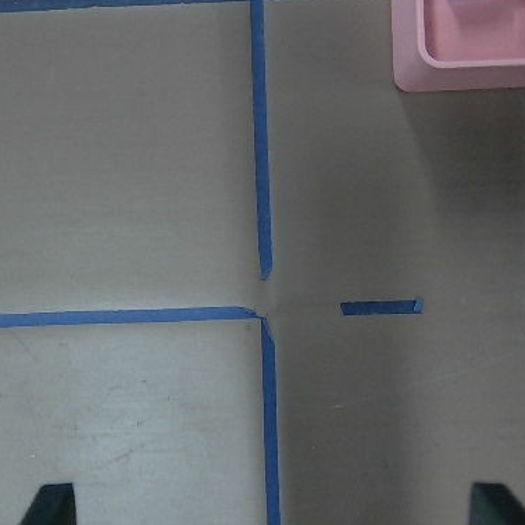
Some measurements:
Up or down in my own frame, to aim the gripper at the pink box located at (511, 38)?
In the gripper's own frame, pointing straight at the pink box located at (511, 38) requires the gripper to move up.
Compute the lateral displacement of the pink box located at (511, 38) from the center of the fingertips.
19.6 cm to the right to line up with the pink box located at (511, 38).
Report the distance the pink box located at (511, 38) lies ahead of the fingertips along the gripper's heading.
The pink box located at (511, 38): 34.1 cm.
